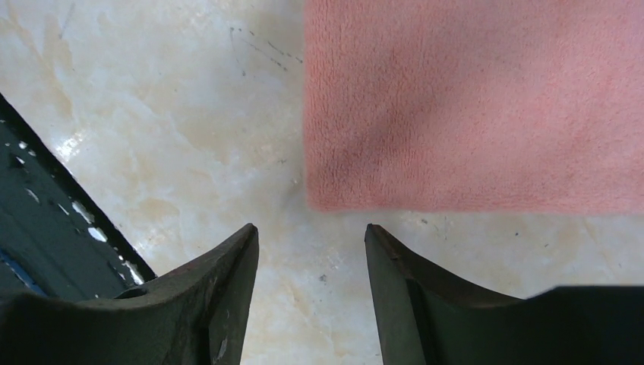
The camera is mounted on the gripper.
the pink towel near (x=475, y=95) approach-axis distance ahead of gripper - 0.052 m
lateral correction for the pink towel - 0.077 m right
